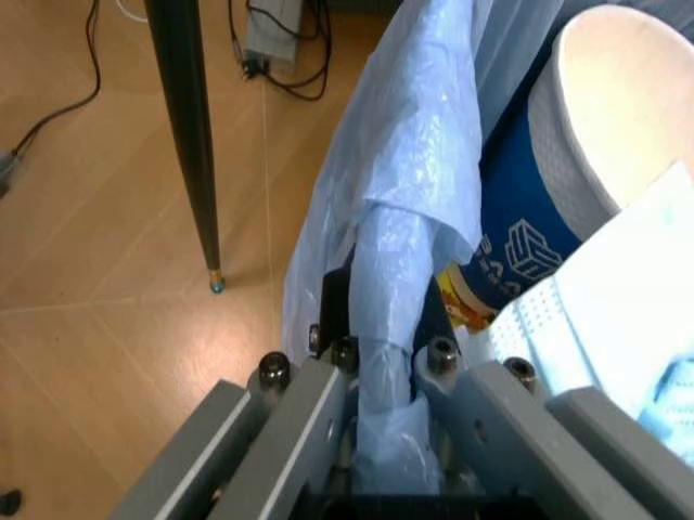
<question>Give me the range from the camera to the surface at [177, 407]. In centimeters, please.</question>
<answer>approx. 70.4cm</answer>
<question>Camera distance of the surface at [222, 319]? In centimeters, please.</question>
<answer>approx. 75.7cm</answer>
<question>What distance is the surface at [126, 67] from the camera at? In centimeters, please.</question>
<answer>approx. 84.8cm</answer>
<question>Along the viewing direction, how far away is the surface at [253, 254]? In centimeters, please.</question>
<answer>approx. 80.1cm</answer>
